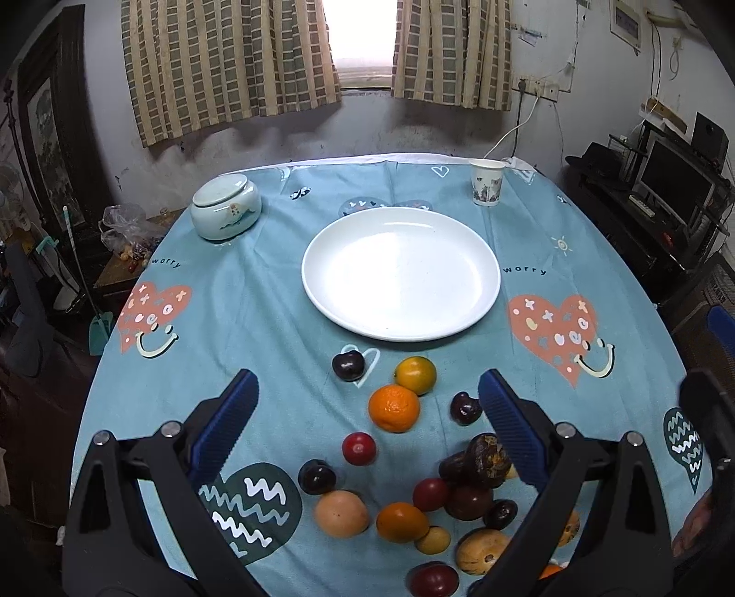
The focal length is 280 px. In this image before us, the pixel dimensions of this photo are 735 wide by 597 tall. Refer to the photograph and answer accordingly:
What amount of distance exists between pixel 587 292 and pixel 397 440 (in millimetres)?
350

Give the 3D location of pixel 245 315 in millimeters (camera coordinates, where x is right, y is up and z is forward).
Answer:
(-155, -31, 334)

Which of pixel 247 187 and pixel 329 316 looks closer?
pixel 329 316

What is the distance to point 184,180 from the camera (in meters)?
1.047

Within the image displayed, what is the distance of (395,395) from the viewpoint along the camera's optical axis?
230mm

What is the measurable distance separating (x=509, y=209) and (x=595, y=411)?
1.300 ft

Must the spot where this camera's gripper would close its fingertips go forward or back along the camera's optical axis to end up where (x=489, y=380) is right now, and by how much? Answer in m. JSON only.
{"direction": "back", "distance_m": 0.030}

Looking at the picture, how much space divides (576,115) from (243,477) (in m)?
1.627

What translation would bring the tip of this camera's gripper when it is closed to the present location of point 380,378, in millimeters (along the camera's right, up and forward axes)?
(13, -54, 148)

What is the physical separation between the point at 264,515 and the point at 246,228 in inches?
17.10

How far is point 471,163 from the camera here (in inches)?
18.32

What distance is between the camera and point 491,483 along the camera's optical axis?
0.523ft

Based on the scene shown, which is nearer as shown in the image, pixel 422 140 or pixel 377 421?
pixel 377 421

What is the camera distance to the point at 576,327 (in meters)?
0.301

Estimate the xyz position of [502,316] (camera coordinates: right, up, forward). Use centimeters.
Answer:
(16.8, -3.1, 32.2)

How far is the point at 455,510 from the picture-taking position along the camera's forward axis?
17.0cm

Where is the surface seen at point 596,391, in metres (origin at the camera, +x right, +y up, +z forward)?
(0.277, -0.122, 0.240)

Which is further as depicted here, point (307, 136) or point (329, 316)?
point (307, 136)

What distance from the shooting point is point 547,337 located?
29.6 cm

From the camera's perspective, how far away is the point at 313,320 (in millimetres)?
329

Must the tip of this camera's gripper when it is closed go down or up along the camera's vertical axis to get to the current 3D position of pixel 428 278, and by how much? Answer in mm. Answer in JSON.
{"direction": "up", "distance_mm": 51}

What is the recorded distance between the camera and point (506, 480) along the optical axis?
0.646 ft

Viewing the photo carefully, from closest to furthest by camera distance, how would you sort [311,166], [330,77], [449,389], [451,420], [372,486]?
[372,486] < [451,420] < [449,389] < [311,166] < [330,77]

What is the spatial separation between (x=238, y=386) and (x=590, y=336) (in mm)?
401

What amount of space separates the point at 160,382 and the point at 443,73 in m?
1.075

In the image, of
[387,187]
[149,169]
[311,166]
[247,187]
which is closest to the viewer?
[247,187]

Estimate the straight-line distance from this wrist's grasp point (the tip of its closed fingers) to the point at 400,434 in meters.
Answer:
0.151
